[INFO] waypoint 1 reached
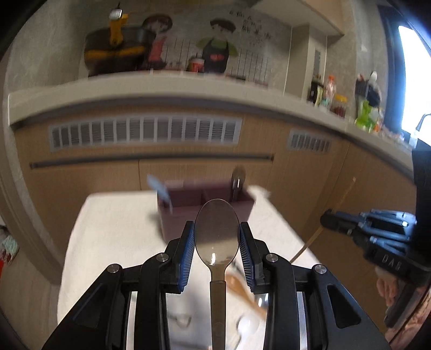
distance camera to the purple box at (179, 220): 27.8cm
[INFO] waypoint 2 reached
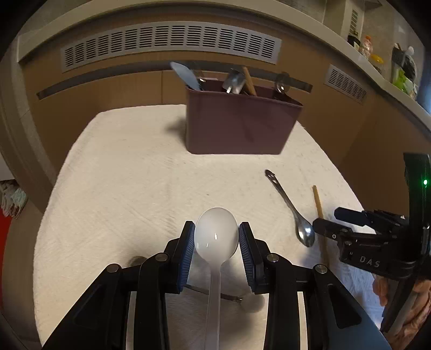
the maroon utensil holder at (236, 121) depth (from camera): 22.6cm
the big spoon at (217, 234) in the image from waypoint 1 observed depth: 11.1cm
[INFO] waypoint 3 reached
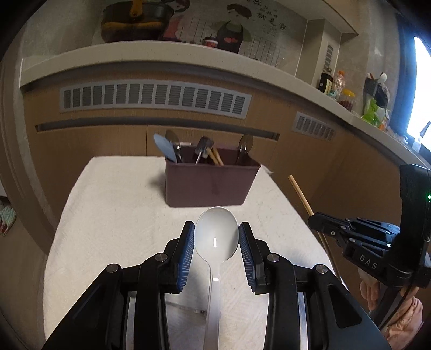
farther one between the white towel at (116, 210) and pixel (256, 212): Pixel (256, 212)
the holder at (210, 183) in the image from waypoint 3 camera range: 31.2cm
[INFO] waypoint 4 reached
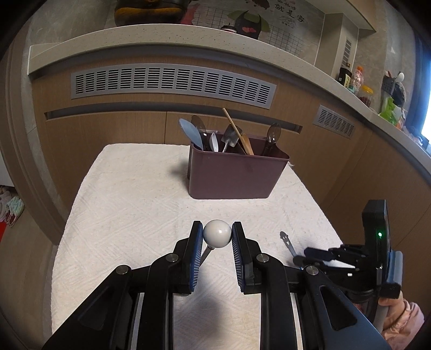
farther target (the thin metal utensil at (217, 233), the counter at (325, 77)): The counter
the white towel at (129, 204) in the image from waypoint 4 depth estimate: 26.3cm
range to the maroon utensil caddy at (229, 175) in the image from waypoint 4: 28.7cm
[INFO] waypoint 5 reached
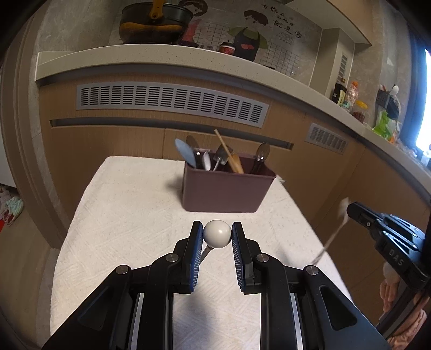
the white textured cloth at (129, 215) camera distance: 28.5cm
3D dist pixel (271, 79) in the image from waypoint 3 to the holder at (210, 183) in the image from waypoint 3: 35.4cm
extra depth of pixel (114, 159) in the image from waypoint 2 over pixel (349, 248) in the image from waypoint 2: 11.9cm
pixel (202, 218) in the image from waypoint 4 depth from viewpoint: 27.9cm
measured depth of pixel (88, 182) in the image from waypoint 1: 39.5cm
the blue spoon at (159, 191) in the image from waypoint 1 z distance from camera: 28.1cm
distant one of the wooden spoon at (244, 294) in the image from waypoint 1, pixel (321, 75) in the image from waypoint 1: Pixel (321, 75) in the image from waypoint 1
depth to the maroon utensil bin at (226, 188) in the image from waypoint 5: 31.8cm
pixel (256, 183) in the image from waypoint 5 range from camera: 32.6cm
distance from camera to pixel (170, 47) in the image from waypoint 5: 29.0cm
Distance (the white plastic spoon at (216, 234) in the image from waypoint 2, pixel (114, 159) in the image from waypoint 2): 20.5cm
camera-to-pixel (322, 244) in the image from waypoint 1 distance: 74.4cm
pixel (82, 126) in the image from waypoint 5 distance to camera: 36.9cm
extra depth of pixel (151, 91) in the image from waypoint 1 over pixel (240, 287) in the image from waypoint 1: 7.5cm
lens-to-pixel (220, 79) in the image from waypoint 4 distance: 36.7cm
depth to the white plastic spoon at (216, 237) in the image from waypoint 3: 12.6cm
